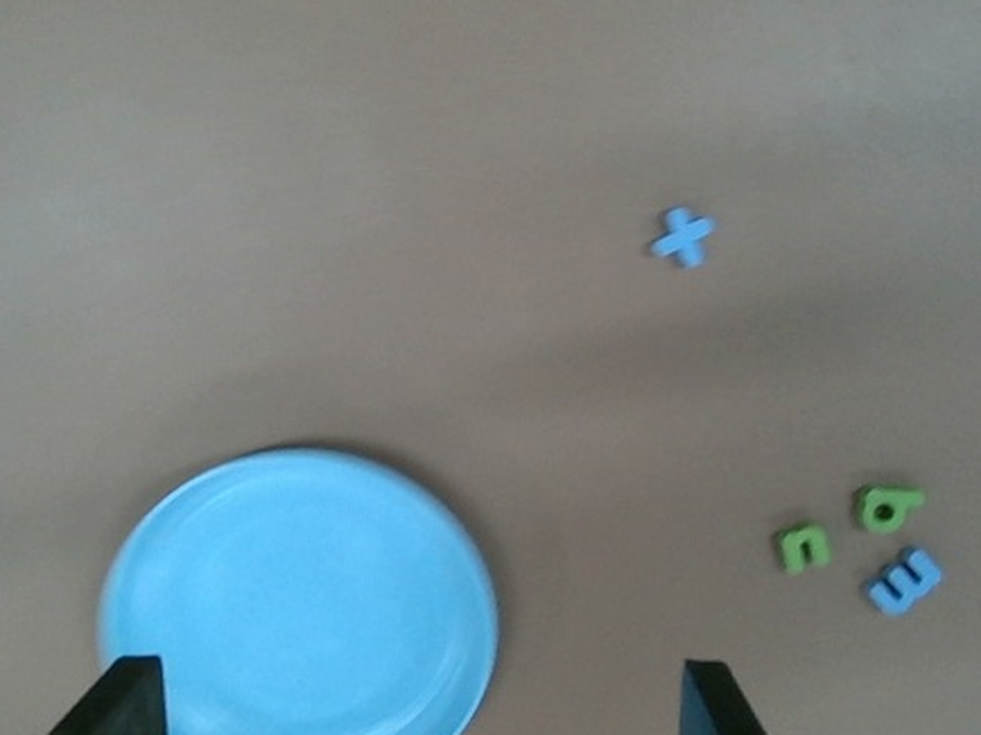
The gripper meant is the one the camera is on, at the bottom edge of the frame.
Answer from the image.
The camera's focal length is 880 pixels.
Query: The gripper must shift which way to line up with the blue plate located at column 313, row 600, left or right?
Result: left
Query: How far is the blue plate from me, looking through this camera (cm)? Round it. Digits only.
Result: 47
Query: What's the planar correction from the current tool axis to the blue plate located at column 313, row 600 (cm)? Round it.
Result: 8 to the left, 8 down
